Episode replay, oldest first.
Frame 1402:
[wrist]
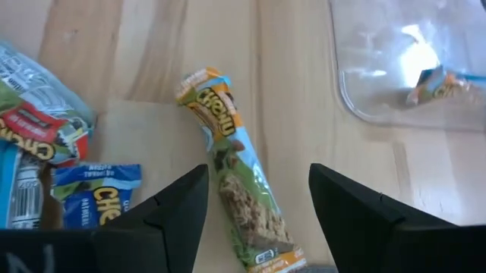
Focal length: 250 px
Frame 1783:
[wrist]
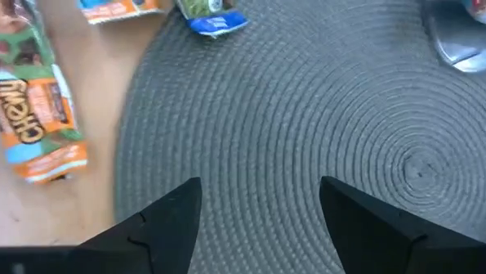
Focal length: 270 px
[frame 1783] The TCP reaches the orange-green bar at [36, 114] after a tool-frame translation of 11.1 centimeters to the left, 2.4 centimeters up and 3.0 centimeters forward.
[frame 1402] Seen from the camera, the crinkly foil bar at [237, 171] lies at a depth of 13.8 centimeters.
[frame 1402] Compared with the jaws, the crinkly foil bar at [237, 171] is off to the left.
